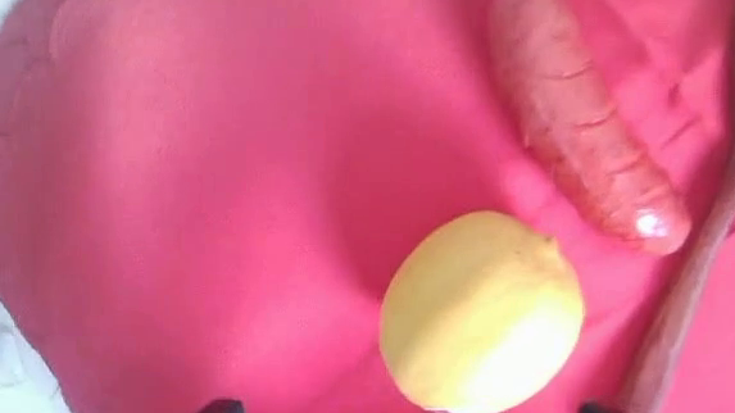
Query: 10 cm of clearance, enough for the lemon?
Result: yes
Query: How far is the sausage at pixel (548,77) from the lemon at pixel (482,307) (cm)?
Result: The real-world distance between the sausage at pixel (548,77) and the lemon at pixel (482,307) is approximately 7.1 cm.
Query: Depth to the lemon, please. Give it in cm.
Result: The camera is separated from the lemon by 17.4 cm.
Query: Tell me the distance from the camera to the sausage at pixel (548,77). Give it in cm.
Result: From the viewpoint of this photo, the sausage at pixel (548,77) is 18.7 cm away.
